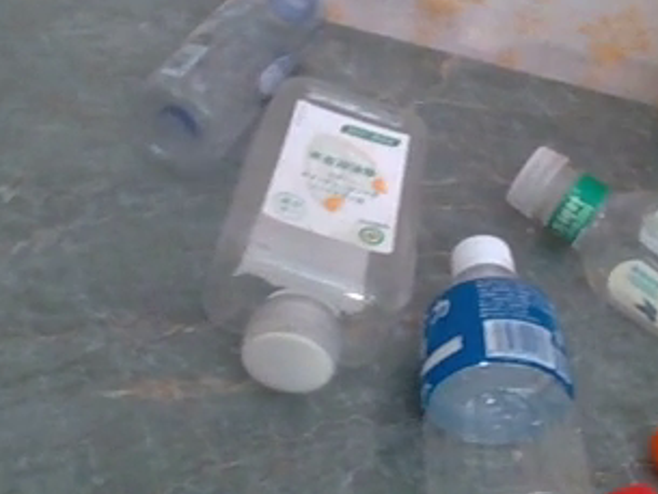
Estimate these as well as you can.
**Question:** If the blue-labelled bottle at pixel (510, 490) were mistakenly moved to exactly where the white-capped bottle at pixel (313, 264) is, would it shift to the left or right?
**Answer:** left

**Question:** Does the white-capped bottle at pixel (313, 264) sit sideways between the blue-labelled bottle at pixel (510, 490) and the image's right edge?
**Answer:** no

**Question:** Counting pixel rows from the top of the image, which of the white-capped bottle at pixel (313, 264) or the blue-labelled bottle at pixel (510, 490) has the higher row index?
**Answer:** the blue-labelled bottle

